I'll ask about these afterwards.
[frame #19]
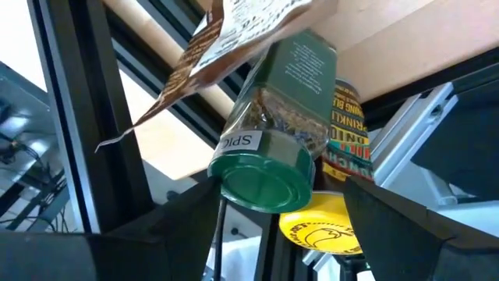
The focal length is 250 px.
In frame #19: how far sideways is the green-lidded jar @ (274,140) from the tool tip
Left 0.1 centimeters
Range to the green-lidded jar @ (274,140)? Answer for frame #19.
9.9 centimeters
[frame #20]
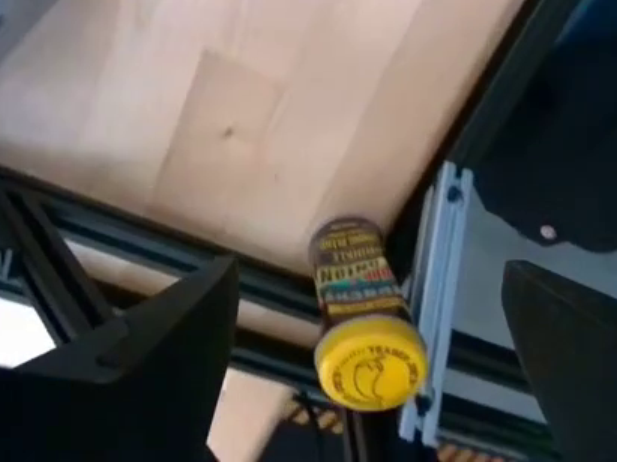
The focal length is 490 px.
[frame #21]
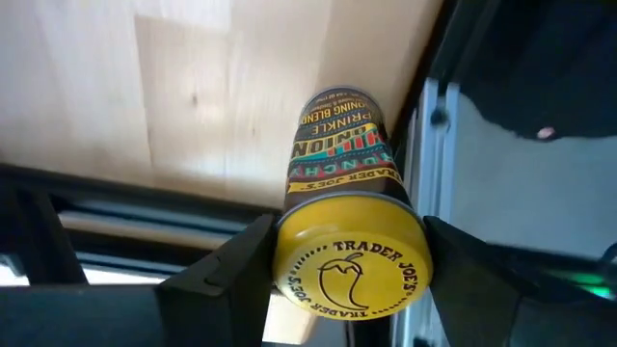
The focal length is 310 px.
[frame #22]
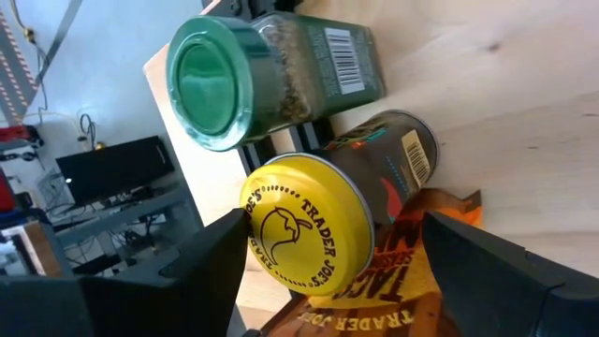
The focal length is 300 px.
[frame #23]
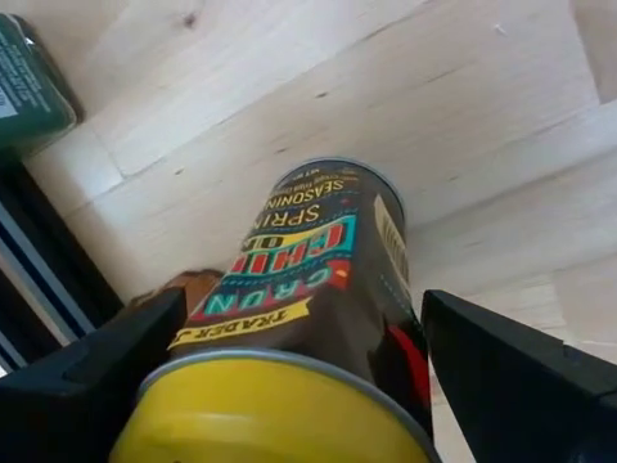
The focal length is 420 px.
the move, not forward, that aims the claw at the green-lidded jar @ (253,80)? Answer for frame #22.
Left 2.5 centimeters / up 5.0 centimeters
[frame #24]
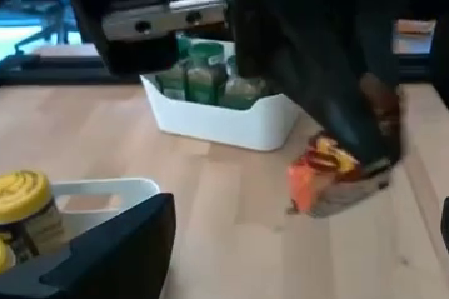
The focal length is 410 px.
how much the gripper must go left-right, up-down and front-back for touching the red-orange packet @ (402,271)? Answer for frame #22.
Right 3.0 centimeters / down 2.4 centimeters / forward 0.4 centimeters
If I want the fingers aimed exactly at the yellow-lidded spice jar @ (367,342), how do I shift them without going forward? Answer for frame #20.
Right 1.1 centimeters / down 7.2 centimeters
